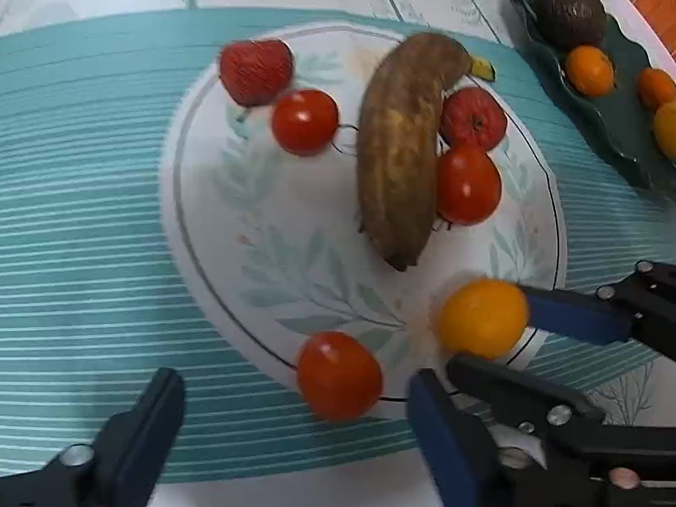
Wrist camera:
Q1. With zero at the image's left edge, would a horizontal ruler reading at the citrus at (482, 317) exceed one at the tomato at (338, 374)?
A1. yes

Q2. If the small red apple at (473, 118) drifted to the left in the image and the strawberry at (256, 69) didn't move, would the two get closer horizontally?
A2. yes

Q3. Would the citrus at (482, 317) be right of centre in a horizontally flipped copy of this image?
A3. no

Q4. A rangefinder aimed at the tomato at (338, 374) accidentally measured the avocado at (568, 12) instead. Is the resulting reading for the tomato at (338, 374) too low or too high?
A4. too high

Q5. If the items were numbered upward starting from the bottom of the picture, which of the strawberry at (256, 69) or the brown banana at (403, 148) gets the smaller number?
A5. the brown banana

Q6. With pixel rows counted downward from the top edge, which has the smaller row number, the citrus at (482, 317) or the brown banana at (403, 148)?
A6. the brown banana

